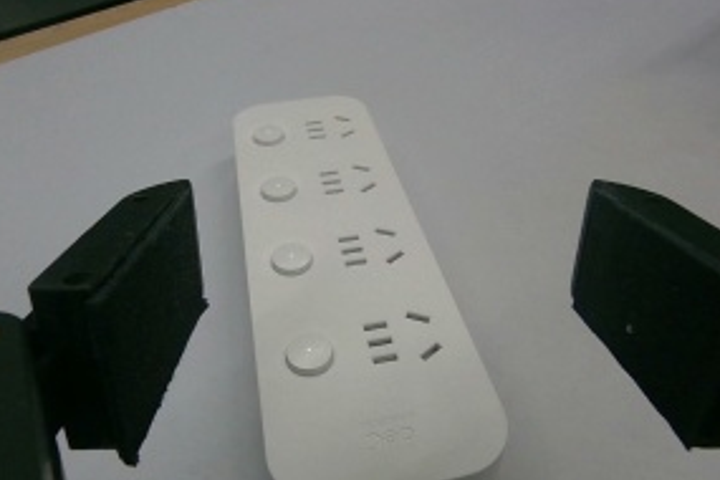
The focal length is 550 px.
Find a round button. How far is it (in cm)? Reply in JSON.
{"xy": [309, 352], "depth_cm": 17.2}
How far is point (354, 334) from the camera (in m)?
0.179
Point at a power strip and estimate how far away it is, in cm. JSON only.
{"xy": [380, 405], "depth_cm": 16.0}
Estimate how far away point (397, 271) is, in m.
0.198
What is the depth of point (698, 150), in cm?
29.6
